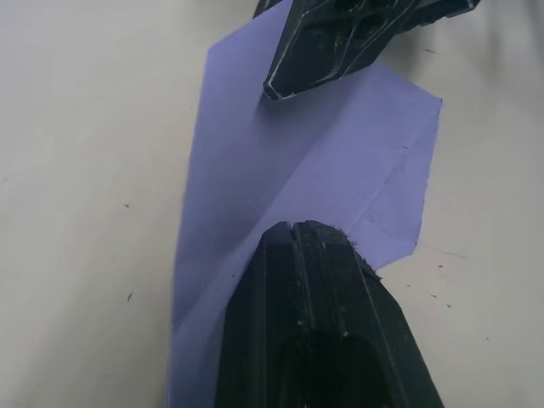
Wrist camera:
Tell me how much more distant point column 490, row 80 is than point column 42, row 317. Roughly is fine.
Around 55 millimeters deeper.
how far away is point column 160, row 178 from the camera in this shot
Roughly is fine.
Roughly 100 millimeters.
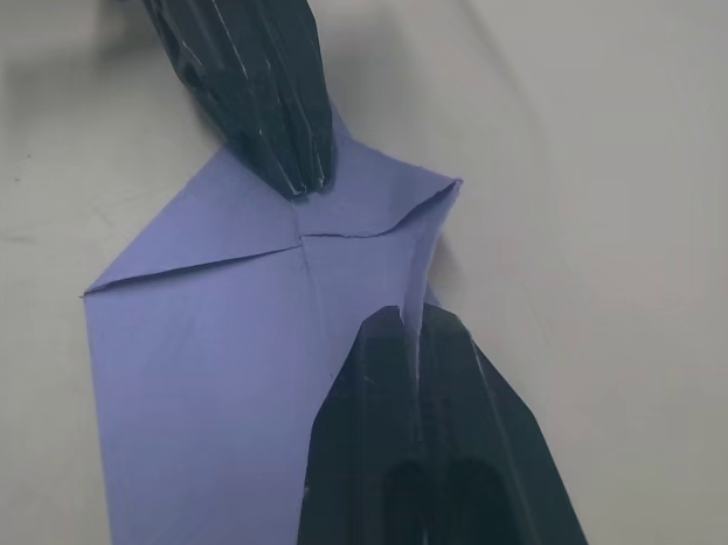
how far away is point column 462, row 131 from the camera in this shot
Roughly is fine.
Roughly 134 millimeters.
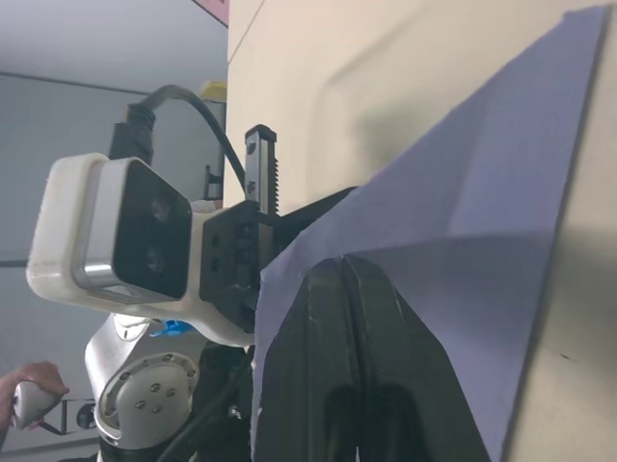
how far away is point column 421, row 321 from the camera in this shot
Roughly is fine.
Roughly 67 millimeters.
